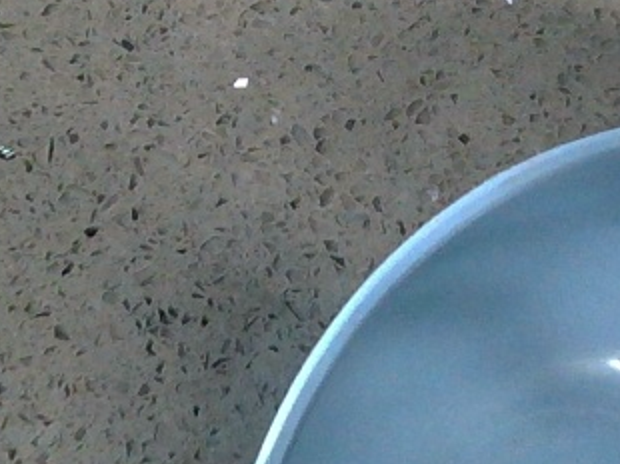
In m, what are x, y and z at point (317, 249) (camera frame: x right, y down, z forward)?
(0.001, 0.003, 0.152)

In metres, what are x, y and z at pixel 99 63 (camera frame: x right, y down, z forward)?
(-0.041, -0.033, 0.152)

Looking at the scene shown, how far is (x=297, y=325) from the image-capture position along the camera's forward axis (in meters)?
0.148

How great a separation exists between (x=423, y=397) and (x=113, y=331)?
0.055 meters

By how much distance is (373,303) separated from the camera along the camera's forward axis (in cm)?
9.3

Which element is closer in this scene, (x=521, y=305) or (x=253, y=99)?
(x=521, y=305)

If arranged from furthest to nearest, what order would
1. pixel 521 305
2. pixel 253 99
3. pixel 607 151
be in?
pixel 253 99
pixel 521 305
pixel 607 151

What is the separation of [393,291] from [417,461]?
56mm

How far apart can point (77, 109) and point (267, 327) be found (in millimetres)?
55

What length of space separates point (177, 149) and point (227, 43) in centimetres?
2.4

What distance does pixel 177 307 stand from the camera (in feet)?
0.477

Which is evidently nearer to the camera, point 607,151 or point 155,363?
point 607,151

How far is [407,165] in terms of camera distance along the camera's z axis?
158 mm

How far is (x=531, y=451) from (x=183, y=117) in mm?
88

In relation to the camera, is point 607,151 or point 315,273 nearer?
point 607,151

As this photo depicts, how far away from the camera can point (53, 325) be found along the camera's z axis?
14.1 centimetres

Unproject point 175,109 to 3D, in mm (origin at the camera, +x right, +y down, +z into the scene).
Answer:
(-26, -24, 152)

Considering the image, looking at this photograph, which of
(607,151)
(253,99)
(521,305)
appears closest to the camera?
(607,151)

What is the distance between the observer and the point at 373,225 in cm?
15.4

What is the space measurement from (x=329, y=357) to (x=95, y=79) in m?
0.086

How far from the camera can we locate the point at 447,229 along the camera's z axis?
95mm

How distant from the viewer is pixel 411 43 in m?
0.163

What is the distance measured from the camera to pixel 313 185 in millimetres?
154
